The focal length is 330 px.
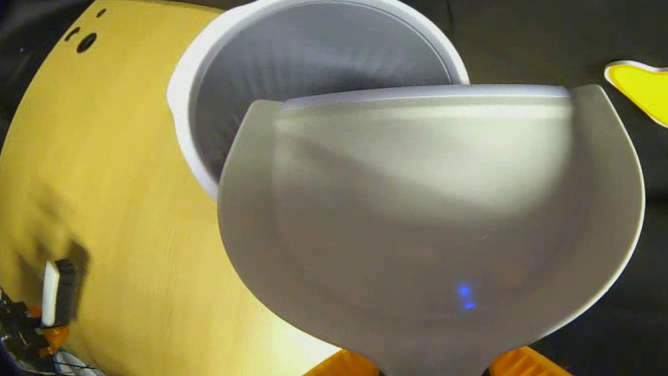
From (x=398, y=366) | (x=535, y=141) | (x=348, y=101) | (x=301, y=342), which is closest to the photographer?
(x=398, y=366)

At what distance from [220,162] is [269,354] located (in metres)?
0.360

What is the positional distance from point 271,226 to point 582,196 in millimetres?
163

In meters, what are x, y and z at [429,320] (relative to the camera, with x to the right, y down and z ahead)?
(0.041, 0.071, 0.133)

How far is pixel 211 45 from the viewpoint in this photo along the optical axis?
225mm

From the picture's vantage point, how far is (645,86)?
17.9 centimetres

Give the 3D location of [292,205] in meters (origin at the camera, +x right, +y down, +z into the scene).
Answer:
(-0.023, 0.010, 0.176)

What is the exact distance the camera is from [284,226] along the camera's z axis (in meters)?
0.172

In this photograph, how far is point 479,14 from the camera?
0.738 feet

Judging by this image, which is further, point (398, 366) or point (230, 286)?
point (230, 286)

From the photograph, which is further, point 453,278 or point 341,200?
point 341,200

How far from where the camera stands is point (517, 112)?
0.480 ft

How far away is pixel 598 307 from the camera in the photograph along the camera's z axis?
1.646 ft

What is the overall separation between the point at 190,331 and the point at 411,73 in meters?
0.504

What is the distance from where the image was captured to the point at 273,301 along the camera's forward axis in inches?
4.93

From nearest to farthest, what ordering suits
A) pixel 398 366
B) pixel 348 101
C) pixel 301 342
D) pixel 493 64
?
1. pixel 398 366
2. pixel 348 101
3. pixel 493 64
4. pixel 301 342

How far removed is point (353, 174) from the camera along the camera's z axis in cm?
17.4

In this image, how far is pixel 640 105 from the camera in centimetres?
21.0

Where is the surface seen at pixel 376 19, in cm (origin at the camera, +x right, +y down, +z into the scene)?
(2.8, -17.9, 26.3)

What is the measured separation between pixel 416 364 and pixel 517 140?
0.133 m

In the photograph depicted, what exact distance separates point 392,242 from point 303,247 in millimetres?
47

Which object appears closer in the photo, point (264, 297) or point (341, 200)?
point (264, 297)

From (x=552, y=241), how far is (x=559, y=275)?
0.071 feet
